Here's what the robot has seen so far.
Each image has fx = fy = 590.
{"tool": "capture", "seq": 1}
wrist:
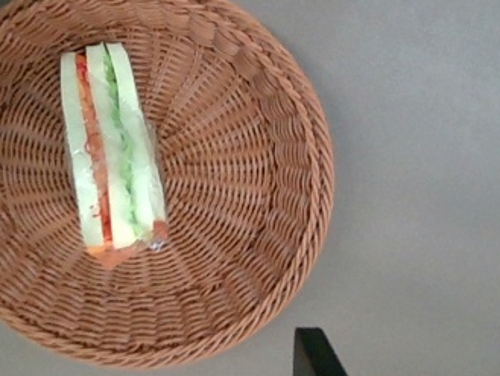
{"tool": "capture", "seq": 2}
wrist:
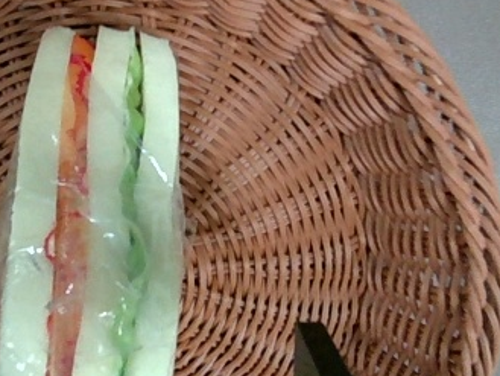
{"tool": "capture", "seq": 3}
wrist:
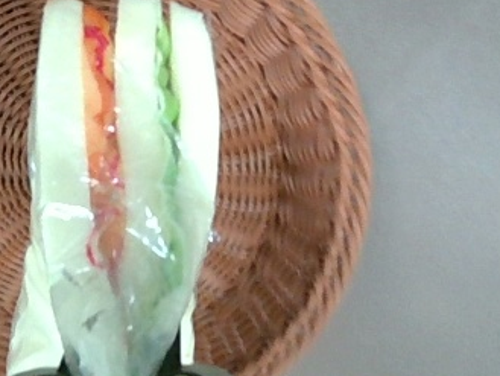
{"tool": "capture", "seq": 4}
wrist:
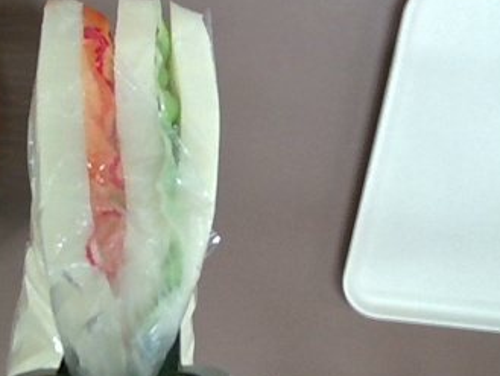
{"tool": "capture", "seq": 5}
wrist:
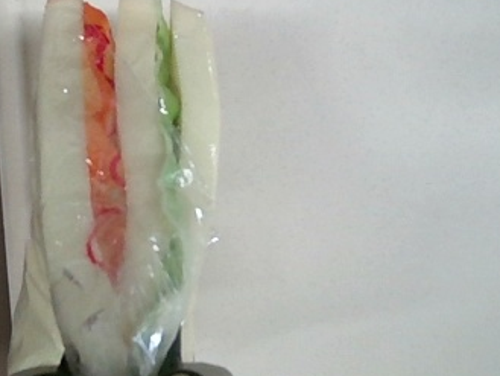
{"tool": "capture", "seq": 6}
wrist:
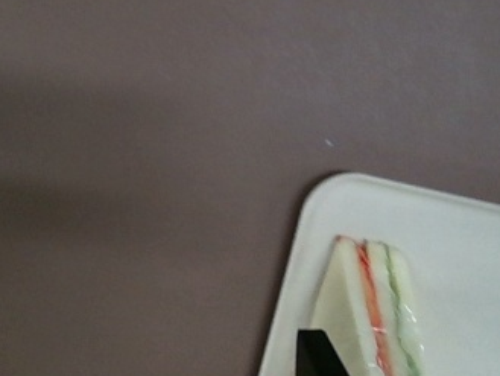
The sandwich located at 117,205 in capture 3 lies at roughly 132 mm from the camera.
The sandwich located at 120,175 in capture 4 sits 135 mm from the camera.
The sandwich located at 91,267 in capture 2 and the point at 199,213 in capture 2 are 84 mm apart.
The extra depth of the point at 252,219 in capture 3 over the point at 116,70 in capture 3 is 191 mm.
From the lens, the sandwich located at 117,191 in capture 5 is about 131 mm away.
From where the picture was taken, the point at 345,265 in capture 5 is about 293 mm away.
